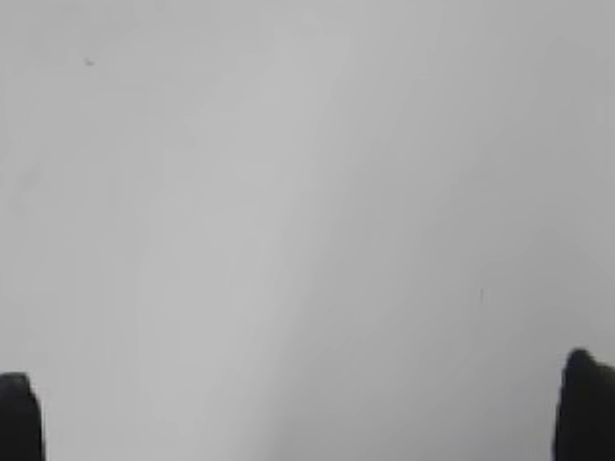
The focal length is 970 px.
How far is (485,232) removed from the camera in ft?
1.16

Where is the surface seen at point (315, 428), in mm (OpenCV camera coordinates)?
(3, 66, 322)

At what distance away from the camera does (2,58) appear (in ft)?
1.25

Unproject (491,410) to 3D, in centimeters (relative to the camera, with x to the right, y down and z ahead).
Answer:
(6.1, 6.0, 32.5)

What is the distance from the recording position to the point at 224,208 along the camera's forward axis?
1.166 feet

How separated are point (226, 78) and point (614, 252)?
160mm

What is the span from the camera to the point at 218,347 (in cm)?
33.4

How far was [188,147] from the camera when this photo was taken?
366 millimetres

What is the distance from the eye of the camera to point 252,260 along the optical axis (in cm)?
34.7

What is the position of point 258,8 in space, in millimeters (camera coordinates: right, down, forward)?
(-20, -90, 393)

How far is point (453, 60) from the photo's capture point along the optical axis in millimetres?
383

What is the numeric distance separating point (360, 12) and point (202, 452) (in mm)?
186

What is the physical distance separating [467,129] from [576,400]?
26.1cm

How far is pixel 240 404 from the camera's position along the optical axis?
0.33 metres

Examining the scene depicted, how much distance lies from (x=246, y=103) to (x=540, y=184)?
116 mm

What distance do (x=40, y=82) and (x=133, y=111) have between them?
39 mm

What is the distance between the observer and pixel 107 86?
377 millimetres

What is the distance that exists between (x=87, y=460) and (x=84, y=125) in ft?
0.41
